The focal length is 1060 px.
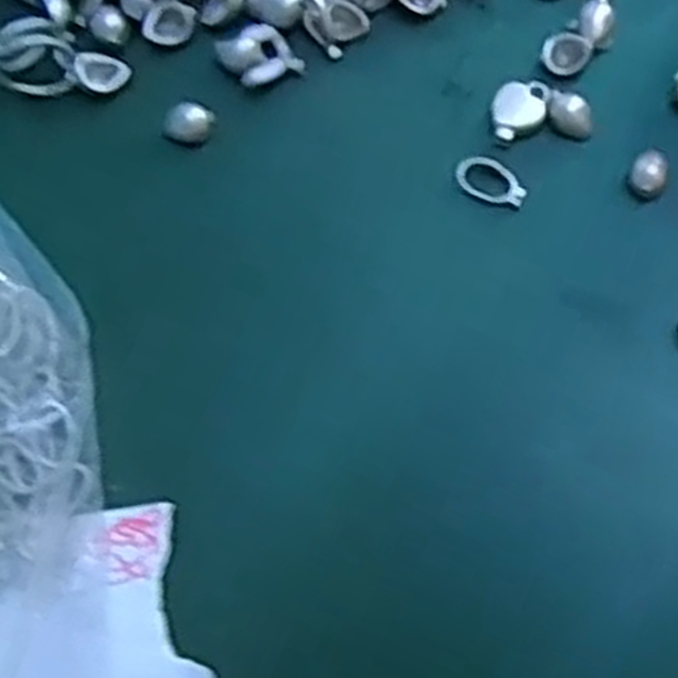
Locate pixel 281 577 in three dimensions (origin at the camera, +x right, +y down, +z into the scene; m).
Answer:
(-0.013, 0.056, 0.252)

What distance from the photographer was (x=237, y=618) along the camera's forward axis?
249 millimetres

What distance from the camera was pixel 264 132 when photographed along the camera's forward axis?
0.911ft

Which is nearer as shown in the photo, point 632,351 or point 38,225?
point 632,351

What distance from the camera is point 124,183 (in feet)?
0.919

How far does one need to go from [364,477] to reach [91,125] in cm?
11.5

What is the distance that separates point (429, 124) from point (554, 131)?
0.106 feet

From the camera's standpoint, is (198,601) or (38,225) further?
(38,225)

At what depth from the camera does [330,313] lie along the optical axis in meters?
0.267

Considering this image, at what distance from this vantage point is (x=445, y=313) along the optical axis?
0.861ft

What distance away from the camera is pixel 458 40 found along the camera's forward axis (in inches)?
10.99

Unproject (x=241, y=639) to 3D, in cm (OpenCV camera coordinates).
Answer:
(-2.2, 6.9, 24.8)

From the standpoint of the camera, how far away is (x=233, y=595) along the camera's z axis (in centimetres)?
25.1

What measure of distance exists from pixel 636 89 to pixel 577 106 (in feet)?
0.057

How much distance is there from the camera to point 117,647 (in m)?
0.248

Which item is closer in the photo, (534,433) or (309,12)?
(534,433)

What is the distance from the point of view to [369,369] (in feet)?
0.861

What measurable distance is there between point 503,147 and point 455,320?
4.6 cm

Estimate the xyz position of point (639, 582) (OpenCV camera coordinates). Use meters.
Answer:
(0.070, 0.057, 0.238)

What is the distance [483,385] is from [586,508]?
1.52 inches

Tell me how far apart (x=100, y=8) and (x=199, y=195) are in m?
0.058
